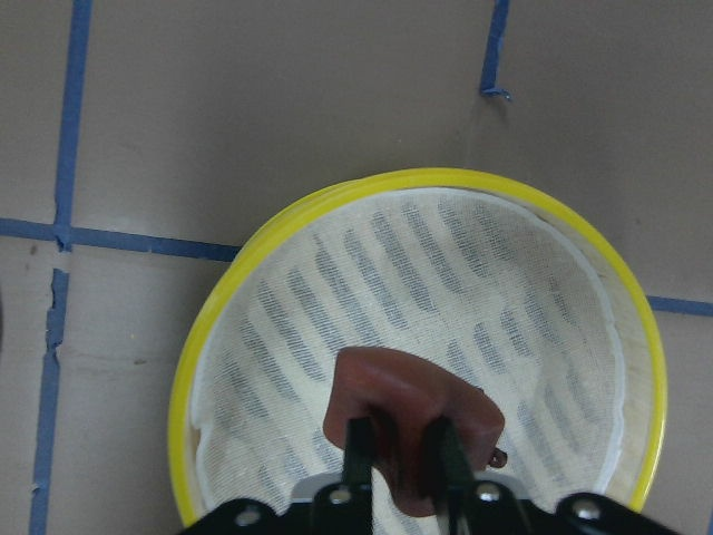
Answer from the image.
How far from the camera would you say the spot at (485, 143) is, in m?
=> I'd say 0.33 meters.
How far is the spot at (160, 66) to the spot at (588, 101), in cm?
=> Straight line: 27 centimeters.
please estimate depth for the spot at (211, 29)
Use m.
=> 0.30 meters or so.
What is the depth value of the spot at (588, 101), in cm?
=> The spot at (588, 101) sits about 34 centimeters away.
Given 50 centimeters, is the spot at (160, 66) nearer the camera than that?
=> yep
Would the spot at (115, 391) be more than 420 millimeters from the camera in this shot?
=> nope
